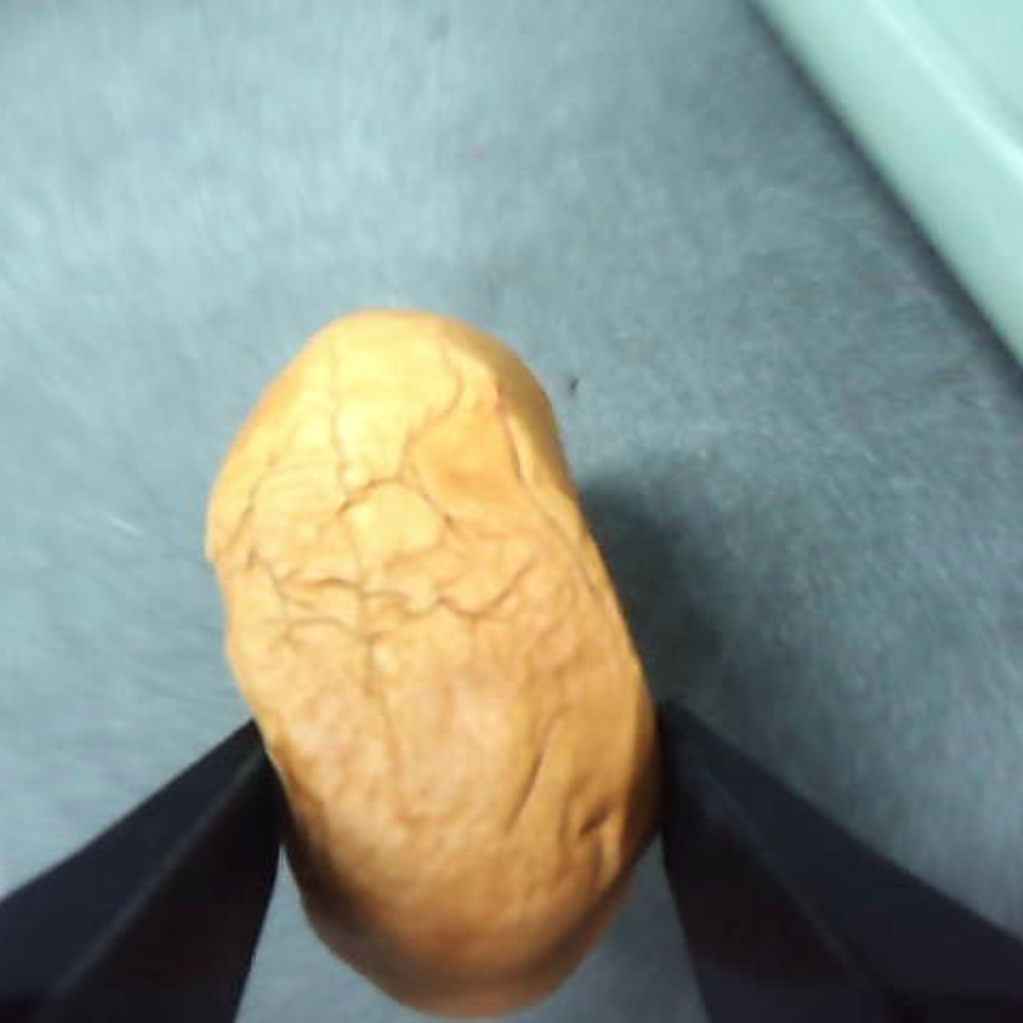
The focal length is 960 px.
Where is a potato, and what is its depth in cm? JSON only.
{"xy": [433, 651], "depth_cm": 10.5}
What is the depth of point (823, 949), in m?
0.073
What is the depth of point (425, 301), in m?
0.212
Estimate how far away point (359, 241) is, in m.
0.222
